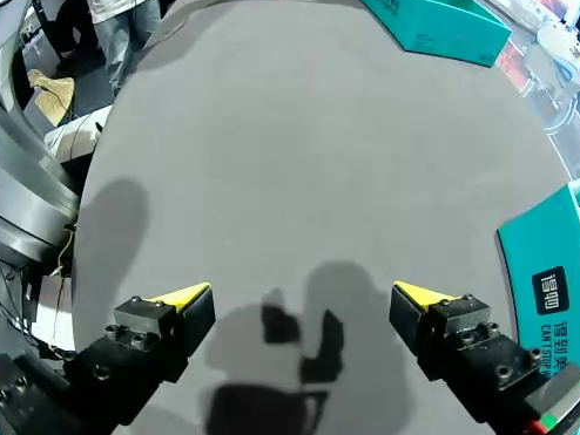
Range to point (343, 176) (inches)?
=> 11.7 in.
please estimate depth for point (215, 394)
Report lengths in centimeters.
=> 20.9 cm from the camera.
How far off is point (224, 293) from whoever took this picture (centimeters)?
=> 25.1 cm from the camera.
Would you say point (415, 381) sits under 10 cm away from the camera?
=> No
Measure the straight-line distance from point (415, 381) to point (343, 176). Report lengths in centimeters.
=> Just about 26.2 cm.
